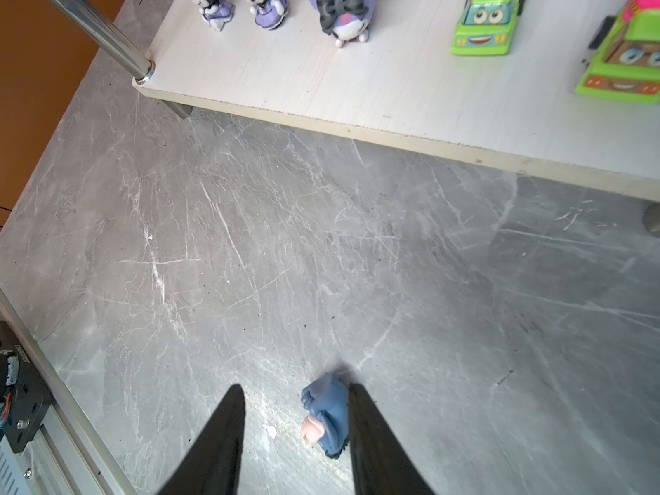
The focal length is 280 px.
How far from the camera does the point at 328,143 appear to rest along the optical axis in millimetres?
275

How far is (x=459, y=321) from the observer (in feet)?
0.68

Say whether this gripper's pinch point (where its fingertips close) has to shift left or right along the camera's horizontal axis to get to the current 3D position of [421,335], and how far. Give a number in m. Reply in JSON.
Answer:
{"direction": "right", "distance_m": 0.076}

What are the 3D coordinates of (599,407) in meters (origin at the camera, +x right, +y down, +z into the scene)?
(0.150, 0.083, 0.178)

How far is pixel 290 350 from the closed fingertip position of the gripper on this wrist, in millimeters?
147

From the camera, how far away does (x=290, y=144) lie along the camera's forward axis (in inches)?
11.39

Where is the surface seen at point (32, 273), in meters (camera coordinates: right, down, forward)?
(-0.471, 0.038, 0.383)

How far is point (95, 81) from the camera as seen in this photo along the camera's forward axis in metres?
0.47

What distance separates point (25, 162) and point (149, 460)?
605 millimetres

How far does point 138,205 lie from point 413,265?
0.35 meters

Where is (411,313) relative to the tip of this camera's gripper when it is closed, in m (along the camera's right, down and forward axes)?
(0.071, -0.003, 0.121)

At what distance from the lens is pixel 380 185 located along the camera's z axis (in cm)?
24.9

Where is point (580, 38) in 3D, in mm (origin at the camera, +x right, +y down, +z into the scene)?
(132, -104, 164)

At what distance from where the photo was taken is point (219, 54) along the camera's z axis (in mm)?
261

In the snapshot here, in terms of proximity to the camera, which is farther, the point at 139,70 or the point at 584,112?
the point at 139,70

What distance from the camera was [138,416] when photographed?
0.26m

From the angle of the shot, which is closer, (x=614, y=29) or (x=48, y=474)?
(x=614, y=29)

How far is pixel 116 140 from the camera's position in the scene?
39.6 centimetres

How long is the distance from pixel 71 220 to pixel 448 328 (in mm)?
523

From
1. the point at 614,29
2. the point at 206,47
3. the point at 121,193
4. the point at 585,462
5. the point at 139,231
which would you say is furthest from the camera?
the point at 121,193

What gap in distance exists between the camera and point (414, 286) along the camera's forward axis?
22.1cm

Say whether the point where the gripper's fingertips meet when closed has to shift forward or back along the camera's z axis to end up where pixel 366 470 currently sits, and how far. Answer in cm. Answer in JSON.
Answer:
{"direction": "back", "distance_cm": 2.0}

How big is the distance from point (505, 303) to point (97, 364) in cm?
41.3

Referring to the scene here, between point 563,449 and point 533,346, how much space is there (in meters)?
0.05

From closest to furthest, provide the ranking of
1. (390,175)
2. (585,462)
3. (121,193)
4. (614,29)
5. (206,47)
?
(614,29)
(585,462)
(390,175)
(206,47)
(121,193)

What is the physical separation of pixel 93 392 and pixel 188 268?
17.6 centimetres

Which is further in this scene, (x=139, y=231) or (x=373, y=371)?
(x=139, y=231)
